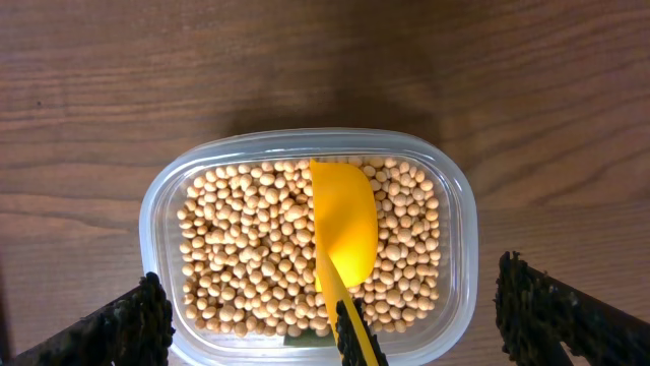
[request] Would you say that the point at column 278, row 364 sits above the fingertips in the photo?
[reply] No.
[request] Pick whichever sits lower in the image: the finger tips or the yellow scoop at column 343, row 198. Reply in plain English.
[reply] In the image, the finger tips appear lower than the yellow scoop at column 343, row 198.
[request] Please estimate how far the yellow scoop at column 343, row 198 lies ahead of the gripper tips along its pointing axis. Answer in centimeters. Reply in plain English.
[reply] For the fingertips to be even with the yellow scoop at column 343, row 198, the arm must advance 6.1 centimetres.
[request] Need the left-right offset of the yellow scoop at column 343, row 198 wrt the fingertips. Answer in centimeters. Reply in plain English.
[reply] Compared with the fingertips, the yellow scoop at column 343, row 198 sits off to the side by 1.0 centimetres right.
